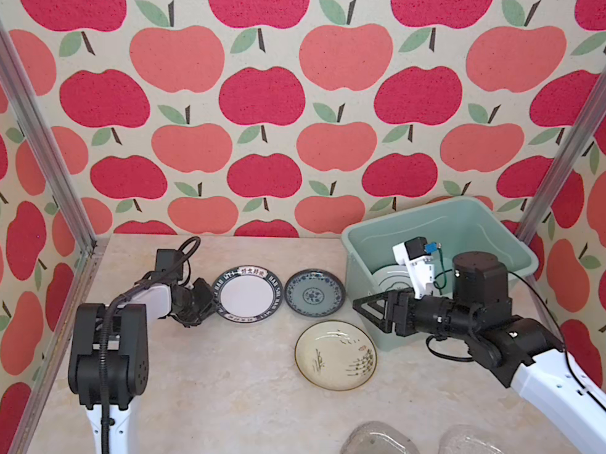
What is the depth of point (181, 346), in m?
1.02
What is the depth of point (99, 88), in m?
0.95
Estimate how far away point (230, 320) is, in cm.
105.7
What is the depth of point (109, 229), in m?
1.25
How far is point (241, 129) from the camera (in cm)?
102.5
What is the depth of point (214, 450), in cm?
88.4
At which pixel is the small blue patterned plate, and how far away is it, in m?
(315, 293), 1.116 m
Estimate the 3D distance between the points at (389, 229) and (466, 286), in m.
0.45
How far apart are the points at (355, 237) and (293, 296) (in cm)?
21.8
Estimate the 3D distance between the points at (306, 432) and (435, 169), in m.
0.70
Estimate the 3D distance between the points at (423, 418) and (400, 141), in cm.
62.2
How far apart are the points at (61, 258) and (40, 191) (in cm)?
17.9
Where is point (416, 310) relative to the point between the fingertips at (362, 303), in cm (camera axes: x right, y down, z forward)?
6.5, 0.6, -8.5
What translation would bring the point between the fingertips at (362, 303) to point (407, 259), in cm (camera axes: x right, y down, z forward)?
5.6, -7.0, -7.0
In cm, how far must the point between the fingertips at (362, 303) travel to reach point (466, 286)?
19.2
